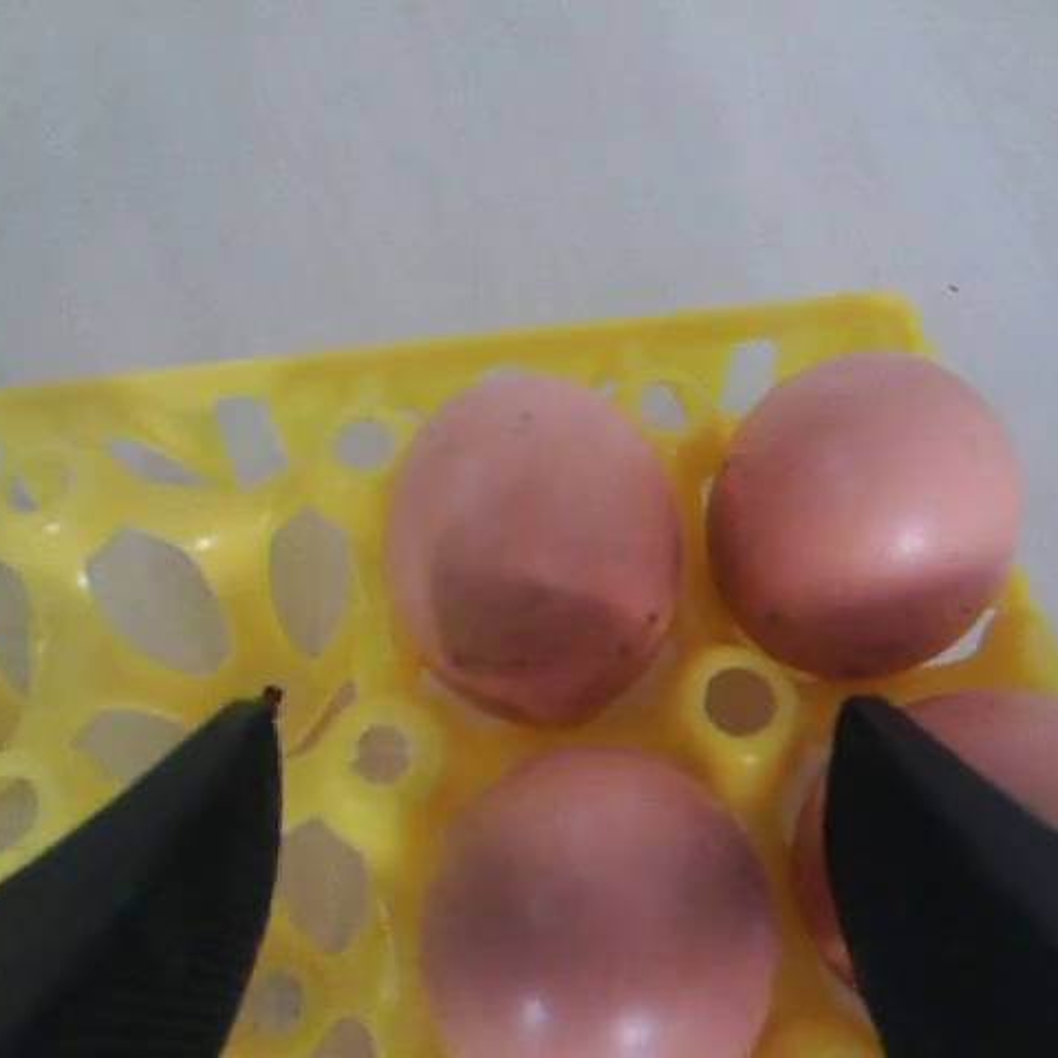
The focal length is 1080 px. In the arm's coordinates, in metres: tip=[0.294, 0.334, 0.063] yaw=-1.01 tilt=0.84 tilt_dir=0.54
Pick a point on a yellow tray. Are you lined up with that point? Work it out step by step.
Yellow tray: pixel (128, 444)
Where the gripper would land, going straight down: (561, 780)
Offset right in the picture ≈ -0.072 m
Offset up in the picture ≈ 0.063 m
Picture right, in the arm's axes = (cos(yaw), sin(yaw)) = (cos(-1.01), sin(-1.01)) = (0.532, -0.847)
Picture up, in the arm's axes = (-sin(yaw), cos(yaw)) = (0.847, 0.532)
Move = offset right × picture right + offset up × picture up = -0.072 × (0.532, -0.847) + 0.063 × (0.847, 0.532) = (0.015, 0.095) m
Goal = tip + move = (0.294, 0.334) + (0.015, 0.095) = (0.309, 0.429) m
Distance to move = √(0.015² + 0.095²) = 0.096 m
Lined up (within 0.02 m)? 0.096 ≥ 0.02, so no
